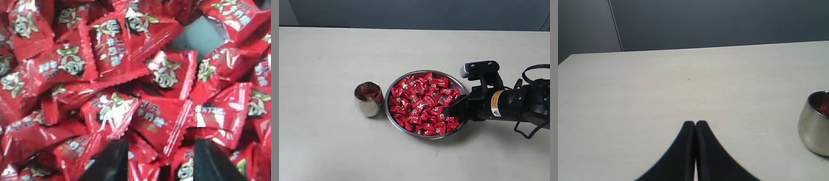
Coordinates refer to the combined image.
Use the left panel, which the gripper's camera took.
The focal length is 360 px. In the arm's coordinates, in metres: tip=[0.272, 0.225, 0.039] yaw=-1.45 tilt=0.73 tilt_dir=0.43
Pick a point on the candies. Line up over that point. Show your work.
Candies: pixel (114, 48)
Where the gripper would land: (179, 170)
Offset right in the image ≈ -0.033 m
Offset up in the image ≈ 0.057 m
Image right, in the arm's axes = (cos(yaw), sin(yaw)) = (cos(-1.45), sin(-1.45)) = (0.121, -0.993)
Image up, in the arm's axes = (-sin(yaw), cos(yaw)) = (0.993, 0.121)
Move = offset right × image right + offset up × image up = -0.033 × (0.121, -0.993) + 0.057 × (0.993, 0.121) = (0.053, 0.040) m
Target = tip + move = (0.272, 0.225) + (0.053, 0.040) = (0.325, 0.265) m
Distance to move = √(0.053² + 0.040²) = 0.066 m
Lined up to begin with (within 0.02 m)? 0.066 ≥ 0.02, so no
